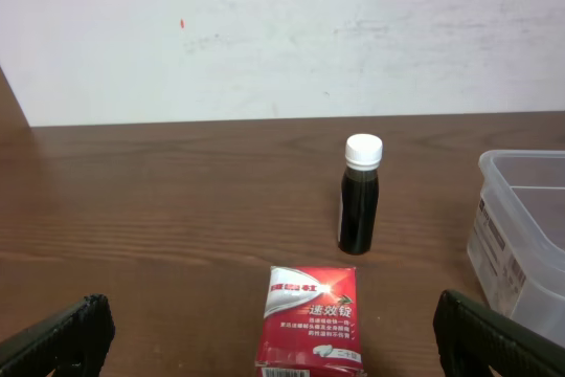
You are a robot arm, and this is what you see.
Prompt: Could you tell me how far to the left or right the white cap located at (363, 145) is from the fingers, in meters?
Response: Right by 0.080 m

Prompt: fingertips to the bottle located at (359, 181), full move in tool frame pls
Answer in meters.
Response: Right by 0.081 m / down by 0.049 m / forward by 0.191 m

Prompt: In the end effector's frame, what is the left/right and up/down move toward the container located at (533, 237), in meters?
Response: Right by 0.169 m / down by 0.047 m

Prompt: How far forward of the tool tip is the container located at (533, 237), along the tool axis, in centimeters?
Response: Roughly 10.6 cm

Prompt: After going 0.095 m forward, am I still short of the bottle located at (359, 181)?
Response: Yes

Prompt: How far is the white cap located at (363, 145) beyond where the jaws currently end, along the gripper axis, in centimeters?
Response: Roughly 19.1 cm

